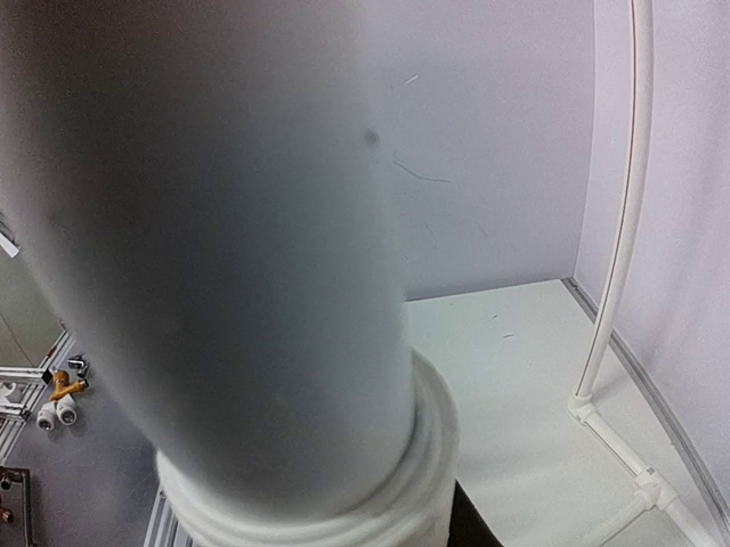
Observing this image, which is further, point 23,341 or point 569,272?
point 23,341

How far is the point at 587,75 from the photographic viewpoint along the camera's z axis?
24.31 inches

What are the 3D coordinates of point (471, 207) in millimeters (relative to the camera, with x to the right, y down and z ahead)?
(231, -134, 764)

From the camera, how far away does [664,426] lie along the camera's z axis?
464 millimetres

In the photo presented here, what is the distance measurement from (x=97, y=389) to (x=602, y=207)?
1128 mm

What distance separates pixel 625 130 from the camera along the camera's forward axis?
57.0 cm

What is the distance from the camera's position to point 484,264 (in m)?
0.839

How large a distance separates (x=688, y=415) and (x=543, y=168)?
545mm

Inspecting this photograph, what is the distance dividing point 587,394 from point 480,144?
1.583 ft

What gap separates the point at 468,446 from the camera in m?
0.524

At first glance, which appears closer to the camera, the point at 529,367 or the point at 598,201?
the point at 529,367

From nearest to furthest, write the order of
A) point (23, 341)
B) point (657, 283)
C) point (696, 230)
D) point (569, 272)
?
point (696, 230) < point (657, 283) < point (569, 272) < point (23, 341)

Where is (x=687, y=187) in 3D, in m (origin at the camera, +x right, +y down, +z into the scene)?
(0.502, -0.132, 0.442)

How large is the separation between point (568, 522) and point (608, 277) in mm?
318

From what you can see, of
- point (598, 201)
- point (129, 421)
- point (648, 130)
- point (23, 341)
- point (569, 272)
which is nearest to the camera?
point (648, 130)

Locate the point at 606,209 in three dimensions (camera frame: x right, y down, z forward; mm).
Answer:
(506, -133, 683)

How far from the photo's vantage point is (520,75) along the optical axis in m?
0.623

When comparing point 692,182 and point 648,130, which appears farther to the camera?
point 692,182

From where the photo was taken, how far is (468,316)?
0.771 metres

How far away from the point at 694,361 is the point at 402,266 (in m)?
0.597

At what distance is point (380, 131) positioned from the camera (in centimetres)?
67.5

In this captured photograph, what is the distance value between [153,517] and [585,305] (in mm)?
894

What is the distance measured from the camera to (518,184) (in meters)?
0.740
